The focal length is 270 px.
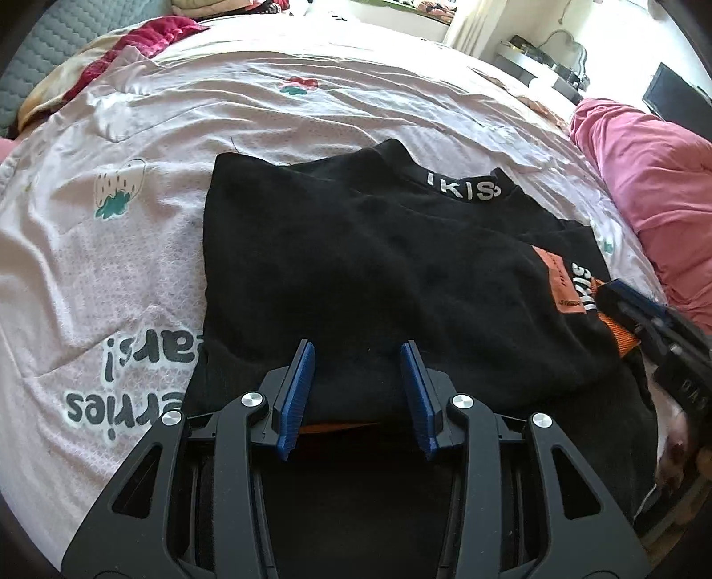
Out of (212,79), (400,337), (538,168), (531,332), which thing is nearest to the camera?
(400,337)

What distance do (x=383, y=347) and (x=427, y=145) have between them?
0.817ft

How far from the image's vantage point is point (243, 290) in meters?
0.120

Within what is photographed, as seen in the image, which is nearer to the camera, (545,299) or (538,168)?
(545,299)

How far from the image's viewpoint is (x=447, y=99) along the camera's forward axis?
386 mm

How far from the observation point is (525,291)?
0.168 metres

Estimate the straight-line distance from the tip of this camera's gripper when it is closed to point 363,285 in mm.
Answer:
35

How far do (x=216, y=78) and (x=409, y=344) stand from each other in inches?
16.84

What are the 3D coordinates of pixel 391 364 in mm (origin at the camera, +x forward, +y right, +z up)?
(116, 16, -35)

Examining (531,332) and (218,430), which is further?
(531,332)

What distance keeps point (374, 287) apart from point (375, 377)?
0.148 ft

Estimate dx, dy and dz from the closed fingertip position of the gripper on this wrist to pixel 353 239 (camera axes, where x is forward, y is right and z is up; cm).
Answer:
(1.7, -0.1, 5.9)

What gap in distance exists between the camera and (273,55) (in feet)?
1.092

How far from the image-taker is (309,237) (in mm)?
142

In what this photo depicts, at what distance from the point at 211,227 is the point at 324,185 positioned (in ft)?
0.253

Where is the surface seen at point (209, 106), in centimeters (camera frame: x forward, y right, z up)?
(22.7, -16.3, 19.9)

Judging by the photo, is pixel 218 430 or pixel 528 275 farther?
pixel 528 275

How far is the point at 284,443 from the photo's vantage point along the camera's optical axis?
6.4 centimetres

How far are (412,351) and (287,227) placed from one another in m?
0.089

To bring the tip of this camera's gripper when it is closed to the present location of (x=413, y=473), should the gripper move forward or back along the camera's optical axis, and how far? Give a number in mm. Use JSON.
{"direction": "back", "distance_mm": 26}

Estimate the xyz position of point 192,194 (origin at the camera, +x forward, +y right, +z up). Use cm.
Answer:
(16.2, -11.5, 6.3)

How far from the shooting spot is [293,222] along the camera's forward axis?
0.145 meters

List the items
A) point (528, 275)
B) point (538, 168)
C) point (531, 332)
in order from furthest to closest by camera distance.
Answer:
point (538, 168) → point (528, 275) → point (531, 332)

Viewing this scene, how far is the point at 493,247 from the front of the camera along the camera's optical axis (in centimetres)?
18.7

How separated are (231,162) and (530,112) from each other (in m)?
0.907

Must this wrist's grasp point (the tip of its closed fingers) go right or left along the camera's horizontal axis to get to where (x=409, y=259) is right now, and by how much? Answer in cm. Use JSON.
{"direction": "right", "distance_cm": 3.1}

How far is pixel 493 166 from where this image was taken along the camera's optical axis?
291 millimetres
